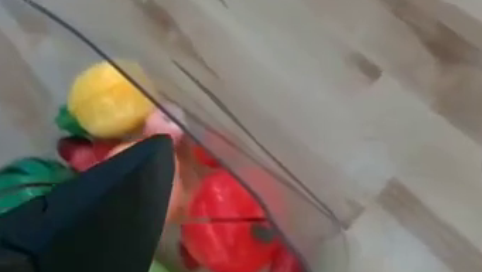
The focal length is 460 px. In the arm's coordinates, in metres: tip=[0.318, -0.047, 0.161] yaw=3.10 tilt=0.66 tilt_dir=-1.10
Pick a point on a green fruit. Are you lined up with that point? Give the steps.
Green fruit: at (23, 182)
Where the gripper would land if lowered straight down: (423, 165)
Error right in the picture ~ -0.243 m
Error up in the picture ~ -0.011 m
Picture right, in the arm's axes = (cos(yaw), sin(yaw)) = (cos(3.10), sin(3.10)) = (-0.999, 0.042)
Picture up, in the arm's axes = (-sin(yaw), cos(yaw)) = (-0.042, -0.999)
Move = error right * picture right + error up * picture up = -0.243 * (-0.999, 0.042) + (-0.011) * (-0.042, -0.999) = (0.243, 0.001) m
Goal = tip + move = (0.318, -0.047) + (0.243, 0.001) = (0.561, -0.046) m
Distance to move = sqrt(0.243**2 + 0.001**2) = 0.243 m
Lined up (within 0.02 m)? 0.243 >= 0.02, so no
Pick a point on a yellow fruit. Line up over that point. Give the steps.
Yellow fruit: at (110, 106)
Where the gripper would land if lowered straight down: (423, 165)
Error right in the picture ~ -0.185 m
Error up in the picture ~ 0.036 m
Picture right, in the arm's axes = (cos(yaw), sin(yaw)) = (cos(3.10), sin(3.10)) = (-0.999, 0.042)
Picture up, in the arm's axes = (-sin(yaw), cos(yaw)) = (-0.042, -0.999)
Move = error right * picture right + error up * picture up = -0.185 * (-0.999, 0.042) + 0.036 * (-0.042, -0.999) = (0.183, -0.044) m
Goal = tip + move = (0.318, -0.047) + (0.183, -0.044) = (0.501, -0.091) m
Distance to move = sqrt(0.183**2 + (-0.044)**2) = 0.188 m
Already lined up (within 0.02 m)? 0.188 >= 0.02, so no
